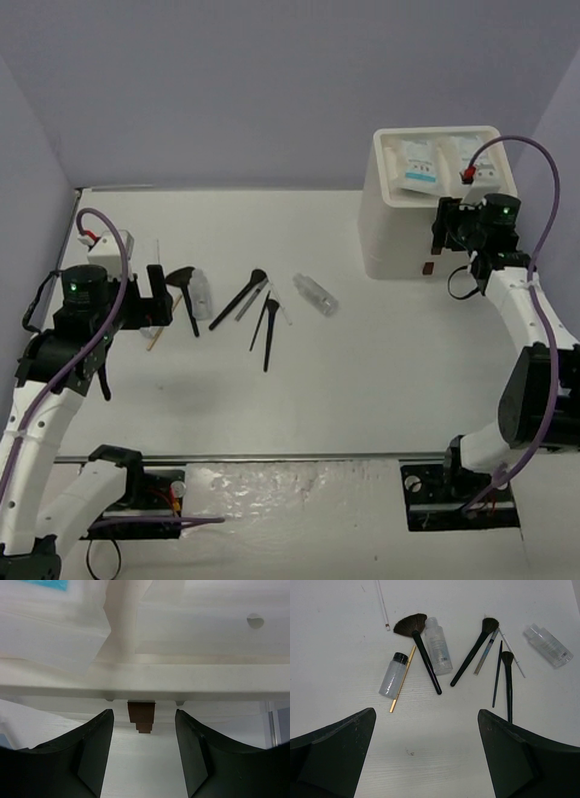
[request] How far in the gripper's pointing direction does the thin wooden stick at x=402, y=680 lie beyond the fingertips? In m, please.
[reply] 0.173
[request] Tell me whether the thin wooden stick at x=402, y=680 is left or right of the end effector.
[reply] left
